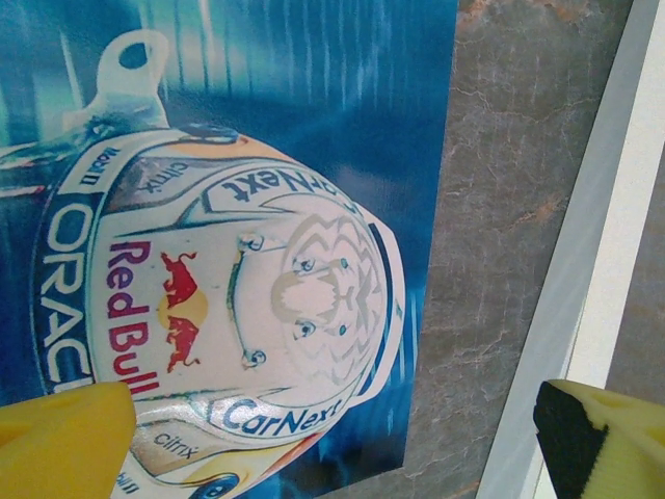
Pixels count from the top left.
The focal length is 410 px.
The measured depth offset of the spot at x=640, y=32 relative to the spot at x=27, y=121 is 11.8 centimetres.
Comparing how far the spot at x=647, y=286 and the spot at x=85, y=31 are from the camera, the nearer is the spot at x=85, y=31.
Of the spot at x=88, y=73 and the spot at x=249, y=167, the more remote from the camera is the spot at x=249, y=167.
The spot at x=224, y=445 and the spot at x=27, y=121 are 12.4 centimetres apart.
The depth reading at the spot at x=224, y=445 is 15.4 centimetres.
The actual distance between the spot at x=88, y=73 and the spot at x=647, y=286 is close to 37.5 centimetres.
